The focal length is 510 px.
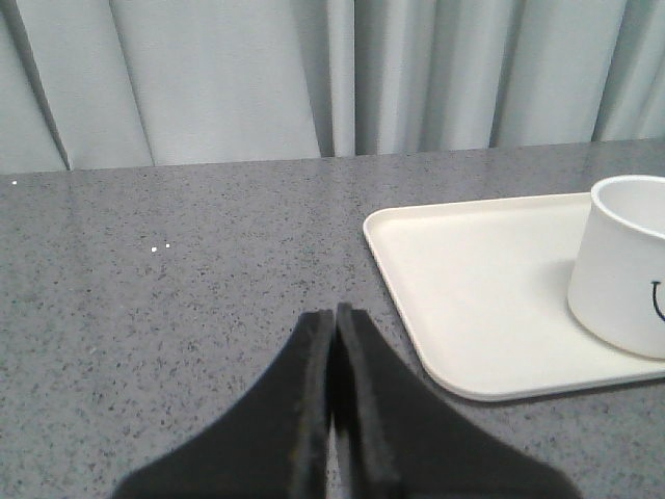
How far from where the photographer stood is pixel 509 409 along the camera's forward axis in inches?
11.27

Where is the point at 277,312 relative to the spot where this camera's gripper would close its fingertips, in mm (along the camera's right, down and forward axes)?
(-38, 24, 235)

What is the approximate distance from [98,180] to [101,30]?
0.142 metres

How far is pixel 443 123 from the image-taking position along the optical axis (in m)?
0.609

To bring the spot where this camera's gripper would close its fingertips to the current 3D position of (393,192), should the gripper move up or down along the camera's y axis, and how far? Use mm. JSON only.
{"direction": "up", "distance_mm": 69}

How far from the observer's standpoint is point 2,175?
0.528 meters

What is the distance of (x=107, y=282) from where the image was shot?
1.238ft

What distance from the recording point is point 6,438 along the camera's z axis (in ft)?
0.867

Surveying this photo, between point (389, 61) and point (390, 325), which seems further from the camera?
point (389, 61)

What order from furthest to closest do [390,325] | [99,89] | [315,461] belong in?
[99,89], [390,325], [315,461]

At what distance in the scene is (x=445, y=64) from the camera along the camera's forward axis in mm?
573

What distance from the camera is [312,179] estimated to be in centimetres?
53.4

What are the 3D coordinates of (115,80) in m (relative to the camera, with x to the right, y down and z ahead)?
(-0.212, -0.144, 0.503)

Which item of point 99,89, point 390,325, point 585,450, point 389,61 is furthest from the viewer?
point 389,61

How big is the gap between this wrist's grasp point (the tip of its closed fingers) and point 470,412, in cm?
19.5

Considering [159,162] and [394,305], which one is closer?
[394,305]

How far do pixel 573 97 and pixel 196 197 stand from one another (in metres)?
0.439

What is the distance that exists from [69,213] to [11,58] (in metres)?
0.157

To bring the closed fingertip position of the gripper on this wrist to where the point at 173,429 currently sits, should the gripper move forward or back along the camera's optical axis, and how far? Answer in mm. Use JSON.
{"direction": "forward", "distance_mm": 154}

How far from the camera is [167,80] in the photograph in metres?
0.515

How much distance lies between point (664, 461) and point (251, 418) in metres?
0.276

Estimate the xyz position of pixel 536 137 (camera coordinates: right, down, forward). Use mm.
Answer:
(248, -111, 629)

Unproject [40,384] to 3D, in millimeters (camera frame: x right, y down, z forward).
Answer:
(-168, 89, 295)

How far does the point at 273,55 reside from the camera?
0.517 meters

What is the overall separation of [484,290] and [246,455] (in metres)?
0.338

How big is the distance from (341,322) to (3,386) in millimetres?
277

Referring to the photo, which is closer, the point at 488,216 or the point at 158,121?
the point at 488,216
